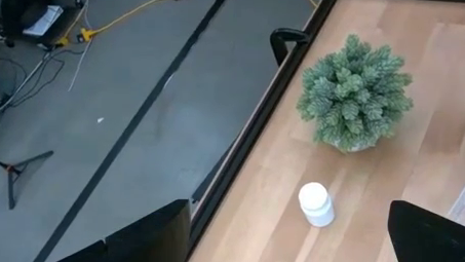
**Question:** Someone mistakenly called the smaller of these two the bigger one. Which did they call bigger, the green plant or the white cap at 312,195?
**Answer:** the white cap

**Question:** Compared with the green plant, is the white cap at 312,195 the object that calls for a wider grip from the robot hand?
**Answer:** no

